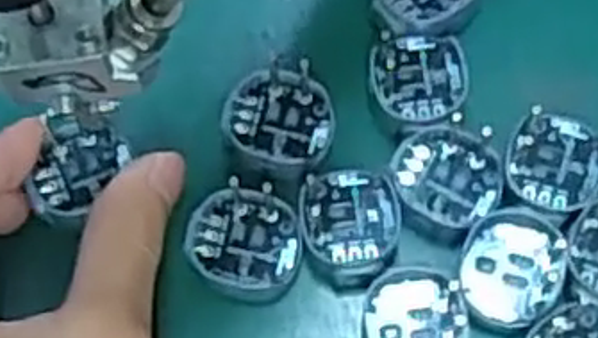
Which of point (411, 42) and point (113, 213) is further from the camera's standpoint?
point (411, 42)

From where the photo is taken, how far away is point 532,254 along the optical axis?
28.1 centimetres

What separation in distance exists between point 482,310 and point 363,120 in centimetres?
5.8

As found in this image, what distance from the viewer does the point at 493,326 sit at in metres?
0.277

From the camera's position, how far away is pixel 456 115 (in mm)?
298

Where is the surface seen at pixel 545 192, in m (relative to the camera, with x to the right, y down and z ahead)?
(0.062, 0.006, 0.286)

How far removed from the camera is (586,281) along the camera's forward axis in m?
0.277

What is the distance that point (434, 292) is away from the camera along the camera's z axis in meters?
0.280

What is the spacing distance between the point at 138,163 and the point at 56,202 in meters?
0.024

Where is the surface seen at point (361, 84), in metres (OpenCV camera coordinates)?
(0.016, -0.022, 0.301)

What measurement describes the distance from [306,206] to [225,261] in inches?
0.98

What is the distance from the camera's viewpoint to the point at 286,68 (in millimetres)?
301

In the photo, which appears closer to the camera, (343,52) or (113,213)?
(113,213)

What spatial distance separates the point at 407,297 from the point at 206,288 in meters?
0.050

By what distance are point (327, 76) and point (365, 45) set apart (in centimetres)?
1.3

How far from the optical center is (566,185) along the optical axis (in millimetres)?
287

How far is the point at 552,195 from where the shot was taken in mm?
285

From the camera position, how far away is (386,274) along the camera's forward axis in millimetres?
282

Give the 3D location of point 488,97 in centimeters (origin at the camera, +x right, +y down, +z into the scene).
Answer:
(5.1, -1.9, 30.7)

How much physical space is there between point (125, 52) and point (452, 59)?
100 millimetres
